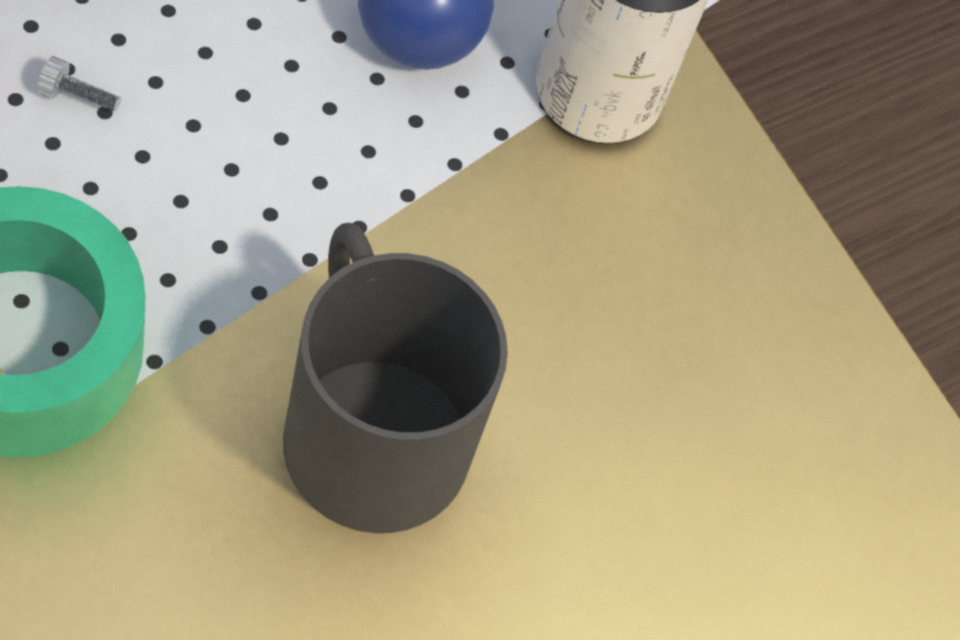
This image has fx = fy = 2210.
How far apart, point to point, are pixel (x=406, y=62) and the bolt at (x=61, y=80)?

16.6 centimetres

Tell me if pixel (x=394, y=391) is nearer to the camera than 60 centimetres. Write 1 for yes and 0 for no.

0

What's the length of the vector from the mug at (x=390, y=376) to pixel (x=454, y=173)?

11.8 centimetres

